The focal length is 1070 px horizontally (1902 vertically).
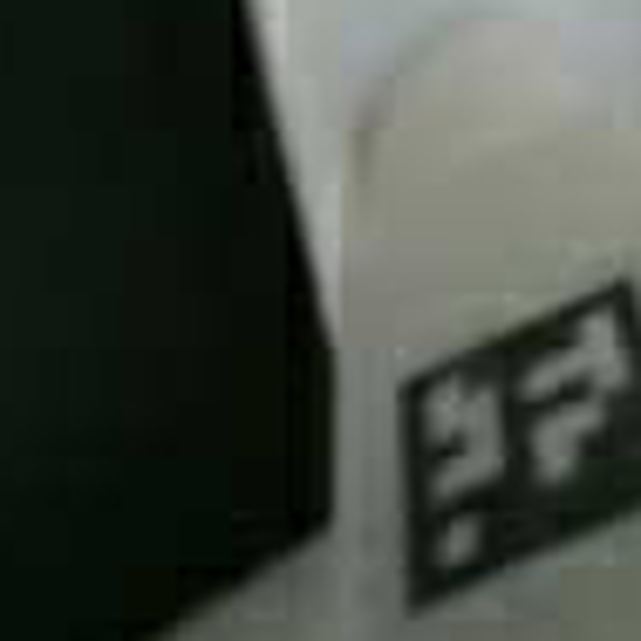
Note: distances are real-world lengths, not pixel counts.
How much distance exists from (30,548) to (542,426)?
0.301 ft

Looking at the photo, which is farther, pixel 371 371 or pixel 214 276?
pixel 214 276

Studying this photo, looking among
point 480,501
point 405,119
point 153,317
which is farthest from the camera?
point 153,317

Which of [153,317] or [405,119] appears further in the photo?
[153,317]

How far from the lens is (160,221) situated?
0.140 metres

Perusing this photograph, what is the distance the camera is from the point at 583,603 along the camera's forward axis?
0.065 metres

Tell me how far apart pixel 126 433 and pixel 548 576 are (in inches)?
3.48

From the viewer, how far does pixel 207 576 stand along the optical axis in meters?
0.151

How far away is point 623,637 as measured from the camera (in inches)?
2.43

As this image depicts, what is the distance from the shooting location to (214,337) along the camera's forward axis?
0.469 ft

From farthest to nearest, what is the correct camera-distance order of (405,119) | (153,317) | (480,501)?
(153,317) → (405,119) → (480,501)

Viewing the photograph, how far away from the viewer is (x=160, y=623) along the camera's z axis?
15.3cm

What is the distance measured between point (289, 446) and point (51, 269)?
3.3 cm

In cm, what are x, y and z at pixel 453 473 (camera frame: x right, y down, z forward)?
(1.0, 0.6, 7.8)

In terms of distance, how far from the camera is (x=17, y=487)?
0.488 ft

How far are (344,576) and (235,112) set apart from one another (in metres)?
0.066

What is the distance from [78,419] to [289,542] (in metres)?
0.029

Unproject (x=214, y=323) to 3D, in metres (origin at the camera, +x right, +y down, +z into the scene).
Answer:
(-0.014, 0.000, 0.142)

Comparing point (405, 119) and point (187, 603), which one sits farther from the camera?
point (187, 603)

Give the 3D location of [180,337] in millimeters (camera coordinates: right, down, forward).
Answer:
(-18, 1, 143)

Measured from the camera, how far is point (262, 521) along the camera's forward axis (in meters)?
0.149

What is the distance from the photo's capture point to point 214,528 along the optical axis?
149 mm

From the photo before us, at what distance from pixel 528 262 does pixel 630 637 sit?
3.3 cm
